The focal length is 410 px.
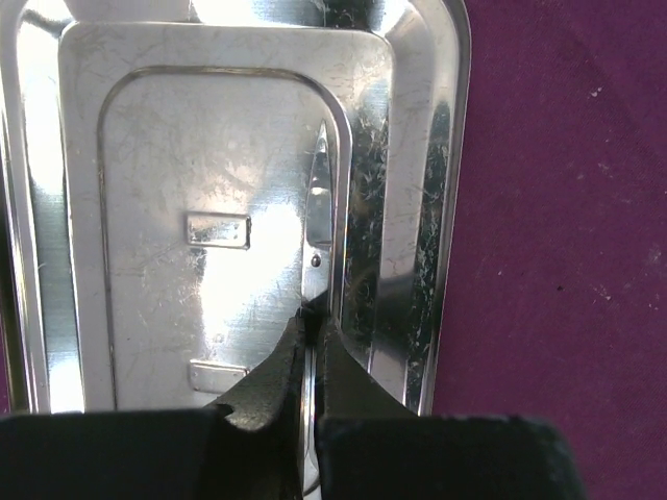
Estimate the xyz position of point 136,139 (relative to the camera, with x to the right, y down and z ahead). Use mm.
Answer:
(-75, -42, 147)

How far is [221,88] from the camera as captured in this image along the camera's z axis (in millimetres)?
140

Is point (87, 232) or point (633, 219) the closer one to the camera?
point (633, 219)

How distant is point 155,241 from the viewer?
154mm

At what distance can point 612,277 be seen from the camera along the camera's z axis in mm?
139

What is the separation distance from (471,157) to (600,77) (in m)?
0.046

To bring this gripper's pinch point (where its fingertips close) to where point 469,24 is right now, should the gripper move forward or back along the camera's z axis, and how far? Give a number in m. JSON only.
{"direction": "back", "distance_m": 0.021}

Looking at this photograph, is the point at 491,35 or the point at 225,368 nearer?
the point at 491,35

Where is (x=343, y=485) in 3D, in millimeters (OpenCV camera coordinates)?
(0, 17, 30)

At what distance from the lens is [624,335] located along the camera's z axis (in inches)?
5.60

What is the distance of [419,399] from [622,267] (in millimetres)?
85

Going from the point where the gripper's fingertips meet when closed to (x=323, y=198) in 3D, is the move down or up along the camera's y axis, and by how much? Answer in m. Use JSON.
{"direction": "up", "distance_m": 0.044}

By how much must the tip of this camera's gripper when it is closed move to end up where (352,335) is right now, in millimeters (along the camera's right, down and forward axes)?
(13, 6, 3)

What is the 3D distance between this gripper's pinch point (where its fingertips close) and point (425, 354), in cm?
4.2

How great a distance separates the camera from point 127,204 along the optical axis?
152mm

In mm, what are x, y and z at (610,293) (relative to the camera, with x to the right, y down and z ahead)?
(94, 14, 140)

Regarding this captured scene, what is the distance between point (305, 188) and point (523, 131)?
2.95 inches

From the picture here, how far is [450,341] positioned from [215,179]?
0.342ft

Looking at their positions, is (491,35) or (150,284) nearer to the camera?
(491,35)

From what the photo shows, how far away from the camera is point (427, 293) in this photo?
0.145m

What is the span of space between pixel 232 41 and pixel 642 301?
0.167 metres

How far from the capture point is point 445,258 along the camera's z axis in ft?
0.468

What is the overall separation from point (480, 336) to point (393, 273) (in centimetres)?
4.0

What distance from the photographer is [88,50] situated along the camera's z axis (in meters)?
0.143

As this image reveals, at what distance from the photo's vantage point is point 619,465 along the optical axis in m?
0.152
